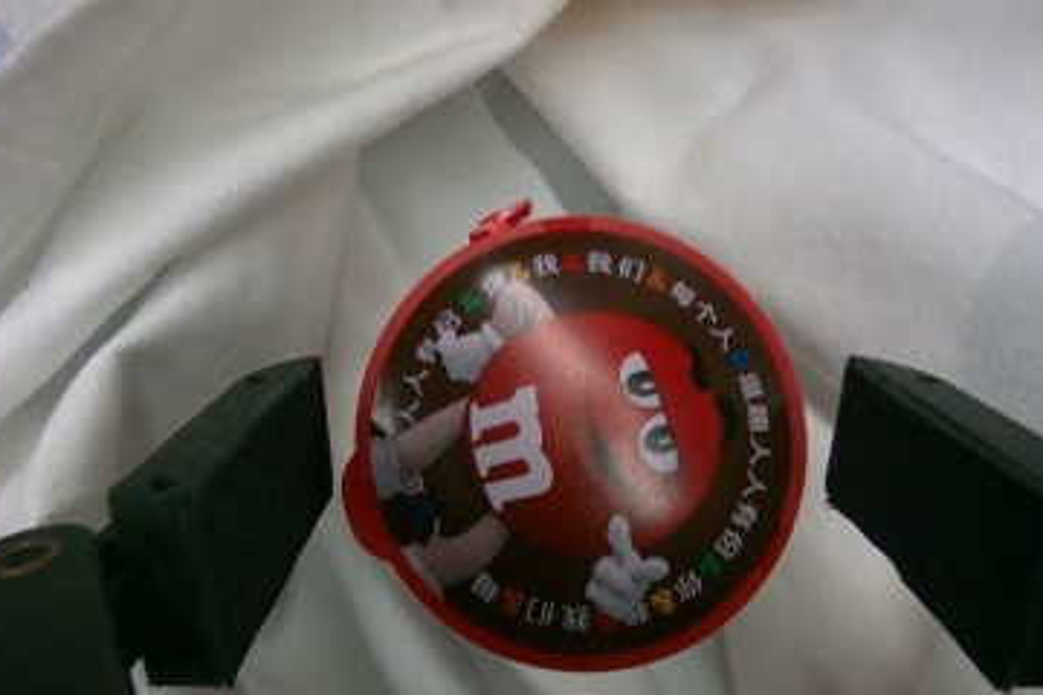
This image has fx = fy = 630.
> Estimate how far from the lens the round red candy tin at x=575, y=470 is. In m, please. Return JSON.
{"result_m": 0.083}
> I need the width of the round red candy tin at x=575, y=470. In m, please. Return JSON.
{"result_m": 0.062}
